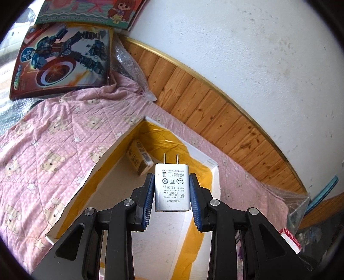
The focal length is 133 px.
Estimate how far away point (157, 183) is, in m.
0.108
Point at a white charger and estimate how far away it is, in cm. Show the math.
Location: (172, 189)
Edges: (155, 183), (189, 183)
Size in pixels = 189 - 155 = 34 px
Physical size ≈ 2.9 cm
Depth = focal length · physical size / size in pixels = 133 · 2.9 / 34 = 11.3 cm
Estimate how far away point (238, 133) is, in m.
0.583
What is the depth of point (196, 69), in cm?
50.3
